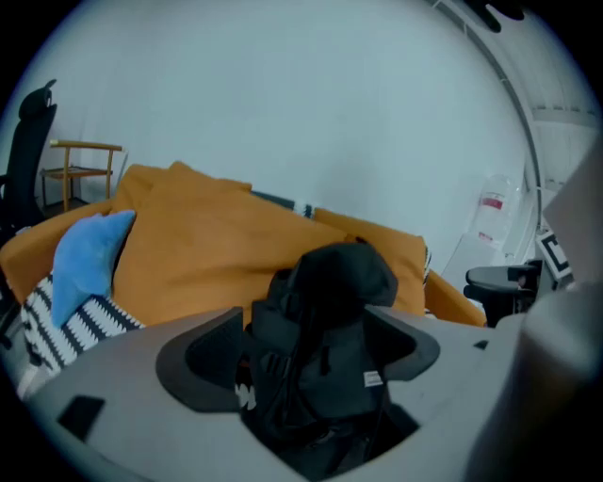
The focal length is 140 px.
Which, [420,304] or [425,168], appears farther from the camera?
[425,168]

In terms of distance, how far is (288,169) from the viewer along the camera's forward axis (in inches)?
19.39

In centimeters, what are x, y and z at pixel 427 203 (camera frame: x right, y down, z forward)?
(62.1, -18.0, 58.6)

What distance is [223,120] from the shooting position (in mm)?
394

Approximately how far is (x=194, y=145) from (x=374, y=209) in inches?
31.02

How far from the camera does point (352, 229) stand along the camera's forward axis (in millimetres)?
451

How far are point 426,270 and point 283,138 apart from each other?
936 mm

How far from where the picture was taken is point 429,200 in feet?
1.908

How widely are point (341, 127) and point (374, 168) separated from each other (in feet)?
0.686

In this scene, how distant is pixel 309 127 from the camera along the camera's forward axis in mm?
441

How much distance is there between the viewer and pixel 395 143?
1.565ft

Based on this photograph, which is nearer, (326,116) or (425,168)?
(326,116)

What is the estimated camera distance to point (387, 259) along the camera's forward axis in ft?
1.401

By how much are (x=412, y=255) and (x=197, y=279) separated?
65.3cm

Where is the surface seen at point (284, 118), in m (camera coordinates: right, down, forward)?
(-0.078, -0.438, 0.420)

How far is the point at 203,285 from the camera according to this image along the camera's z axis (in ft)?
0.738

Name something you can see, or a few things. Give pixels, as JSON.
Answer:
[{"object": "backpack", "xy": [325, 349]}]
